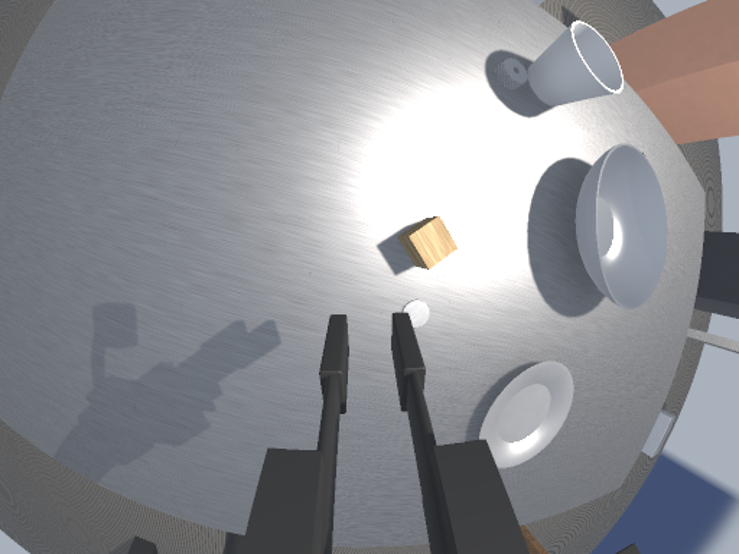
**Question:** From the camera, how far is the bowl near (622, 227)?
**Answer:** around 30.9 cm

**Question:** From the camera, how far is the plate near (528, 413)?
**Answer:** around 31.2 cm

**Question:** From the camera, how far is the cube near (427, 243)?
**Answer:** around 23.0 cm

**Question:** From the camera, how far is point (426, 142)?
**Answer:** around 25.2 cm

